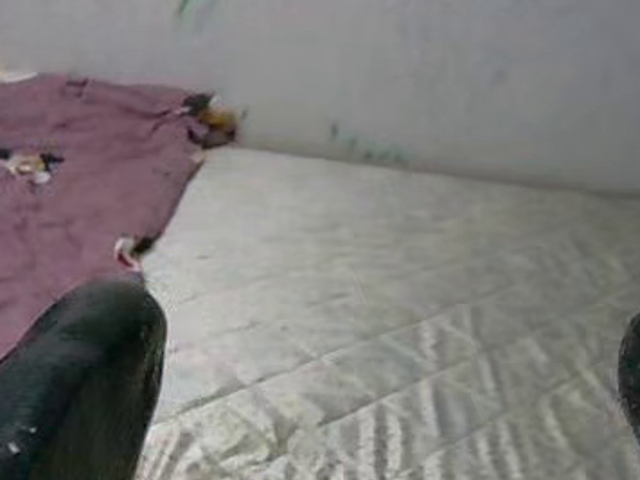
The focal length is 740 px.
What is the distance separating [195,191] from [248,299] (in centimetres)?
34.6

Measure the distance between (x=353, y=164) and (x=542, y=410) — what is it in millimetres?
749

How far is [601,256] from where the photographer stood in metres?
1.148

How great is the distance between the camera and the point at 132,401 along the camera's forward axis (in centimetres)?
8.9

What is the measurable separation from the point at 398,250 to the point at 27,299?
0.517 meters

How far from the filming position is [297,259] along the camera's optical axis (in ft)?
3.364

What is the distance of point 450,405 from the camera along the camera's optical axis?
2.503 feet

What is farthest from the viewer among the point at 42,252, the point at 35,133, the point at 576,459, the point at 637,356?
the point at 35,133

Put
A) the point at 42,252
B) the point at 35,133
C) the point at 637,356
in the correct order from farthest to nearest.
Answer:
the point at 35,133
the point at 42,252
the point at 637,356

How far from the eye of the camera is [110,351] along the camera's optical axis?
8.2 centimetres

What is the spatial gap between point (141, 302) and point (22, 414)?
0.094 feet

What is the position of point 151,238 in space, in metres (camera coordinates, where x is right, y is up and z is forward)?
(-0.234, 0.002, 1.030)

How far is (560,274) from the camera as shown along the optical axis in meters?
1.079

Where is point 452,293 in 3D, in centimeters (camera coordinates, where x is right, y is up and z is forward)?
(17.8, -7.3, 98.5)

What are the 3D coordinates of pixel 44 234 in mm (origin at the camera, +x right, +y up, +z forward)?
(-362, 6, 977)

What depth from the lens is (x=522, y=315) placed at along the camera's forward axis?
0.954 m

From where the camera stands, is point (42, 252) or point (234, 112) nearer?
point (42, 252)

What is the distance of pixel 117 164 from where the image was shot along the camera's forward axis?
1.210 meters

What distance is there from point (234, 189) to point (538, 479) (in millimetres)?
731

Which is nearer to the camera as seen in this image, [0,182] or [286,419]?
[286,419]

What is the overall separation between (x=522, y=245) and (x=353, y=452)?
1.922 feet

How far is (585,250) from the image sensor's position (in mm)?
1163
